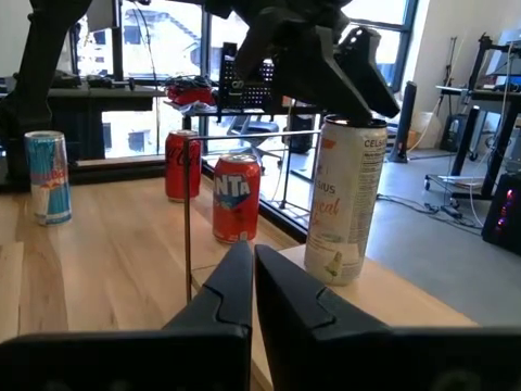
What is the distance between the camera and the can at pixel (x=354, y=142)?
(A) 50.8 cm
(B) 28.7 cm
B
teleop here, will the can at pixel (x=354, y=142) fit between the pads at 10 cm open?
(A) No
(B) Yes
B
